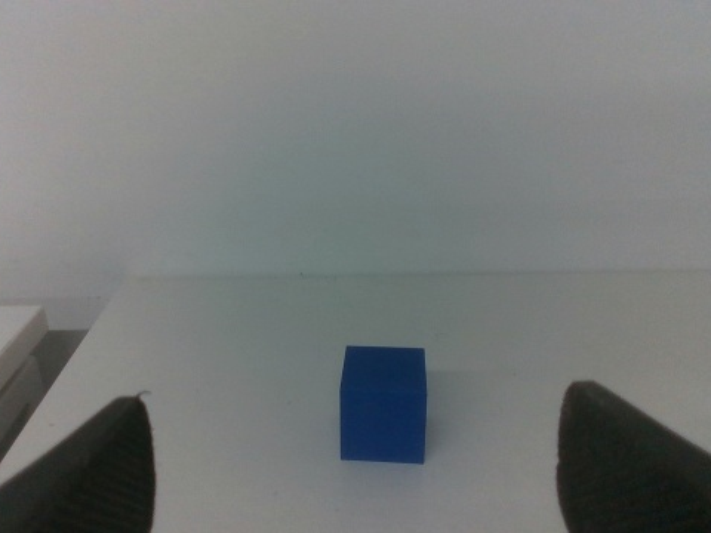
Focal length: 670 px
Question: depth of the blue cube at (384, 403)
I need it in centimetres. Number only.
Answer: 38.4

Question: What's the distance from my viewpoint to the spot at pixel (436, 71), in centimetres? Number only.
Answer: 57.2

